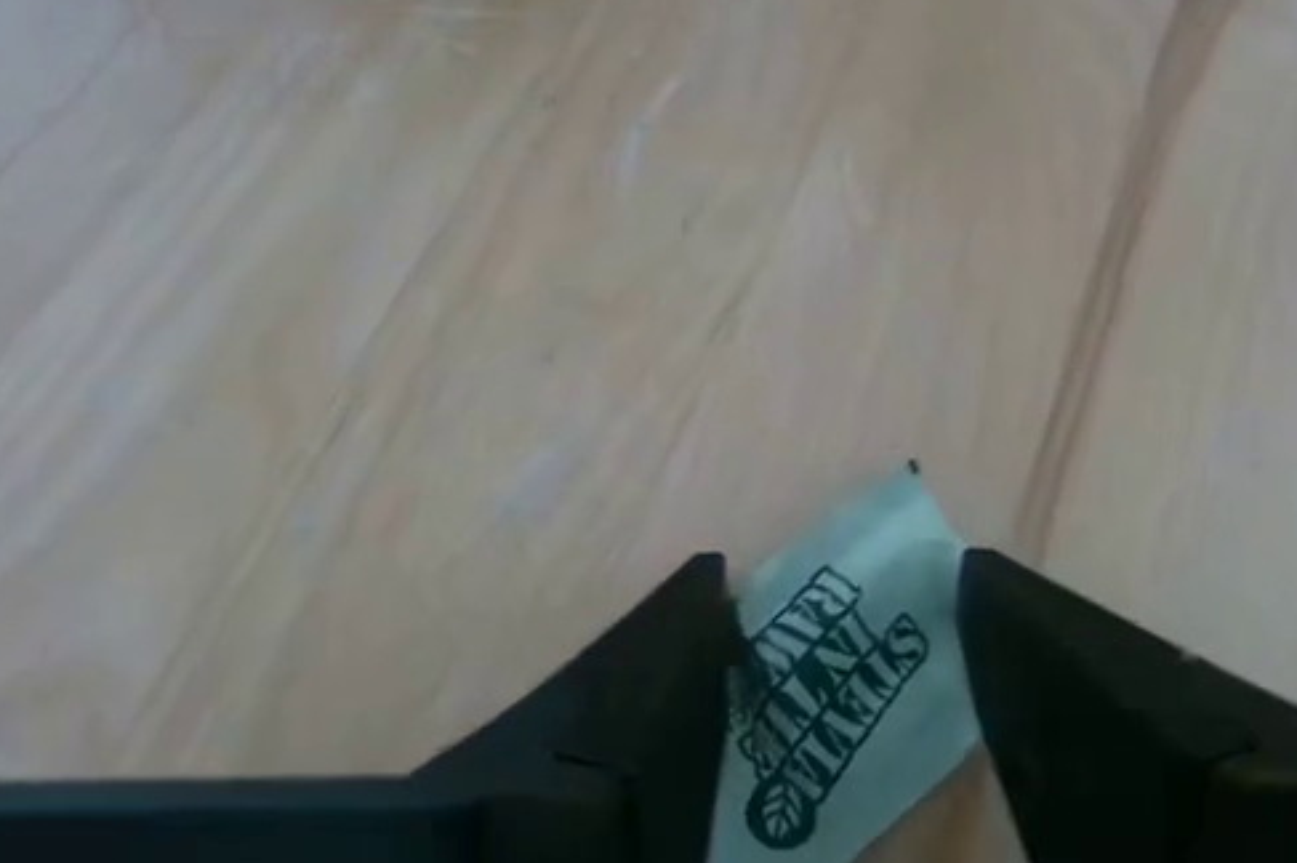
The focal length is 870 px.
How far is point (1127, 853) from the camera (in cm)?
6.7
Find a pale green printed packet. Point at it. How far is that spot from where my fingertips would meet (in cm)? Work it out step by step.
Where the fingertips would meet: at (838, 580), depth ~ 11.0 cm
Pale green printed packet: at (837, 709), depth ~ 8.8 cm
Forward = object depth - fingertip depth = 8.8 - 11.0 = -2.2 cm
Right of the fingertips ~ -0.2 cm
Down from the fingertips ~ 1.0 cm
Total distance = sqrt(forward**2 + right**2 + down**2) = sqrt((-2.2)**2 + (-0.2)**2 + 1.0**2) = 2.4 cm
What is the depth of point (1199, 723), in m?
0.063
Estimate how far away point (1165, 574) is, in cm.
9.3
